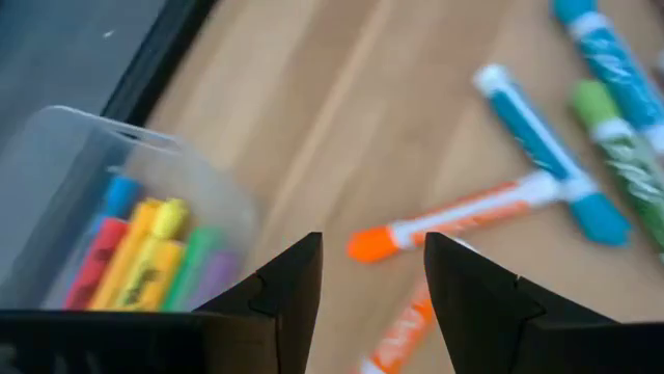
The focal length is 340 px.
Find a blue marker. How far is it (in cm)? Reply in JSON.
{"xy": [605, 224], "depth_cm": 17.0}
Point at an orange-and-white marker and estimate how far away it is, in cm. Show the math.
Pixel: (505, 202)
Endpoints: (348, 254), (558, 183)
Apparent span = sqrt((558 - 348)**2 + (254 - 183)**2) = 222 px
Real span ~ 12.3 cm
Distance from the camera = focal length * real span / apparent span = 340 * 12.3 / 222 = 18.8 cm
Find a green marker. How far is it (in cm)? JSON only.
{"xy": [633, 164], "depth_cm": 17.5}
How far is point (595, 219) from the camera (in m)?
0.173
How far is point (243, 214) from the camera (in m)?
0.242
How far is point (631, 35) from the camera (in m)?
0.209
